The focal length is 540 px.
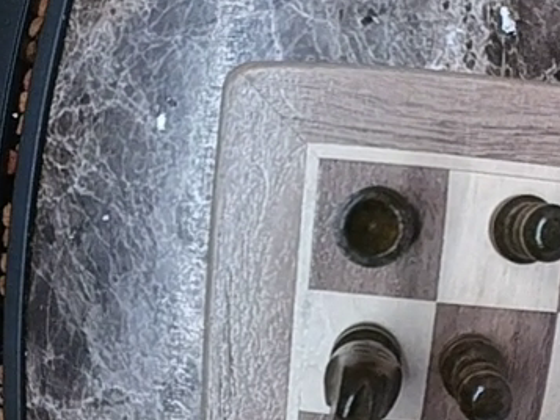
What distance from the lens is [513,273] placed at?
0.376ft

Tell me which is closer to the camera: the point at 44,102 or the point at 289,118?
the point at 289,118

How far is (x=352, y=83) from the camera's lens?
0.401 ft

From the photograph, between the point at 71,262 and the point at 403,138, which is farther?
the point at 71,262

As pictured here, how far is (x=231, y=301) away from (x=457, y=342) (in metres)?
0.054

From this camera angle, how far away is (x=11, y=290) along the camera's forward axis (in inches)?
6.65

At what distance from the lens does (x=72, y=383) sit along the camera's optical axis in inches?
6.48

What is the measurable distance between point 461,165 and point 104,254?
4.26 inches

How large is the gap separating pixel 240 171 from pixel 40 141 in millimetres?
81

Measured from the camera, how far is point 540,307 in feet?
0.372

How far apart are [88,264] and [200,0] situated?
88 millimetres

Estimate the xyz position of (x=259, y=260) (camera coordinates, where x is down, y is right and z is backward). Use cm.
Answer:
(1.2, -0.5, -12.7)

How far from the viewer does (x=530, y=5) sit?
0.448 feet

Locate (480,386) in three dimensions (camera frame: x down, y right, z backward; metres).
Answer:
(0.033, 0.038, -0.092)

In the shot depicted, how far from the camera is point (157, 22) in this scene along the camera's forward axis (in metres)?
0.158

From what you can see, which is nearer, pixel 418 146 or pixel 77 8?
pixel 418 146

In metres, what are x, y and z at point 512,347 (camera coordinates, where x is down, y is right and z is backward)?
(0.032, 0.054, -0.115)

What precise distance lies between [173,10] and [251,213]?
0.074 metres

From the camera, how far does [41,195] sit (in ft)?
0.544

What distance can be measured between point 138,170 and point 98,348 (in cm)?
5.8

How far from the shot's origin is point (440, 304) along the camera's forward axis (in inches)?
4.66
